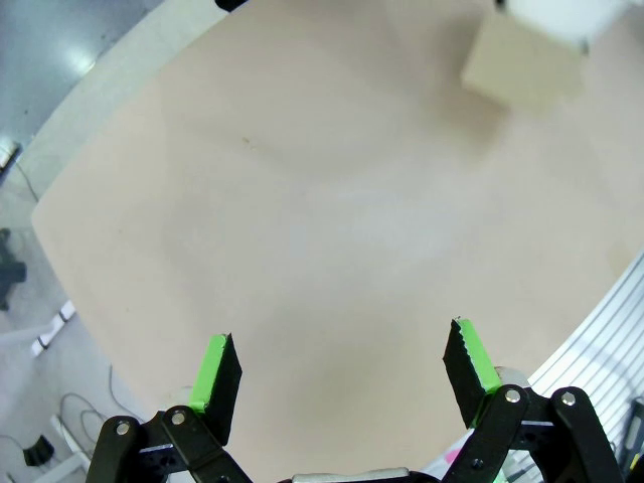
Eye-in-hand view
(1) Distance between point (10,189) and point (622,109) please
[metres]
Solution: about 2.398 metres
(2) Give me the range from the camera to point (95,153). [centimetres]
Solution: about 42.3 centimetres
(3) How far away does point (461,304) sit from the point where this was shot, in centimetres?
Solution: about 38.1 centimetres
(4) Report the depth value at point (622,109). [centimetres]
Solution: about 37.0 centimetres
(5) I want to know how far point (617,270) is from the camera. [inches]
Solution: about 14.4 inches
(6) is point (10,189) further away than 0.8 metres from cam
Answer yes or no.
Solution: yes
